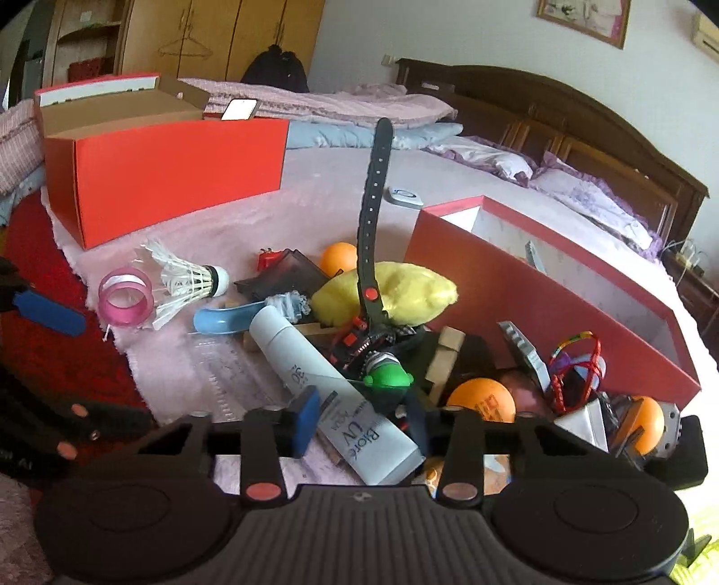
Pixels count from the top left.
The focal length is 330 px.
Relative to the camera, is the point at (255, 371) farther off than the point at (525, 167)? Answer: no
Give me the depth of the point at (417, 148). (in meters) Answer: 1.392
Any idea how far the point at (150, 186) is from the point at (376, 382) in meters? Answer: 0.329
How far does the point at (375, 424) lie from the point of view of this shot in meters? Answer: 0.164
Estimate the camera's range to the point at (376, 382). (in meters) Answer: 0.181
